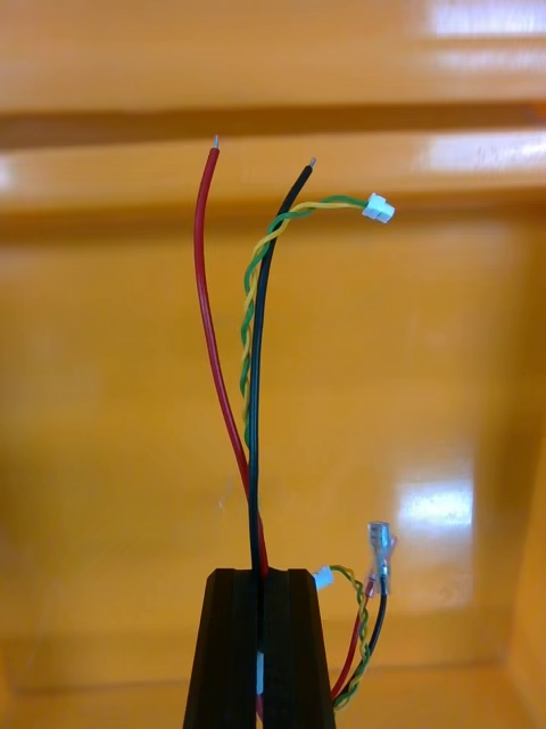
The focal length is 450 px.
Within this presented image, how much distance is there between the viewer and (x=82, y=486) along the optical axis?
0.225 metres

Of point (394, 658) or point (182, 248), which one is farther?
point (394, 658)

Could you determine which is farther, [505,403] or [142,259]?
[505,403]

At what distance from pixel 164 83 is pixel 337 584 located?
24.9 centimetres

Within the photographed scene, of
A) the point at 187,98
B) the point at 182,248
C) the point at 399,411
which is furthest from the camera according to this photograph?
the point at 399,411

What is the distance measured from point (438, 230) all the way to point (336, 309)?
0.054 metres

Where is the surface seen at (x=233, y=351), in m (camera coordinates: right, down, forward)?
(-0.013, -0.006, 0.205)

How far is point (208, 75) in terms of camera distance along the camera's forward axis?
11.4 centimetres

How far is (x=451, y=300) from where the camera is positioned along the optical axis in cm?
20.1

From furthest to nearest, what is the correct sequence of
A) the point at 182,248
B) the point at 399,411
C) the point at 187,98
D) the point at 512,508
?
the point at 512,508 > the point at 399,411 > the point at 182,248 > the point at 187,98

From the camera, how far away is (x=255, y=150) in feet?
0.471

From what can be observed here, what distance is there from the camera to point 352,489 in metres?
0.232

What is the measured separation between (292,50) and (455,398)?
166 mm

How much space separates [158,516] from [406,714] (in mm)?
188

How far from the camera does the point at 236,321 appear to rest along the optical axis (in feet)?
0.657

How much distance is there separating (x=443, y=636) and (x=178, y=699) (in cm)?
16.4

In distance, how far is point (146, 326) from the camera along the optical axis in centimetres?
20.0

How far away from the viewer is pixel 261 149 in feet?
0.471

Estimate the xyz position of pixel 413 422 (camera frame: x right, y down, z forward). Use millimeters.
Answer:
(74, 29, 221)

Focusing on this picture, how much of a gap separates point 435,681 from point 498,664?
1.63 inches

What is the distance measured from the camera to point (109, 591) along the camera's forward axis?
0.247 metres

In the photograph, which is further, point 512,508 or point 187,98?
point 512,508

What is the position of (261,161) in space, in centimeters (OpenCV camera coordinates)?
(-0.1, -6.7, 14.8)
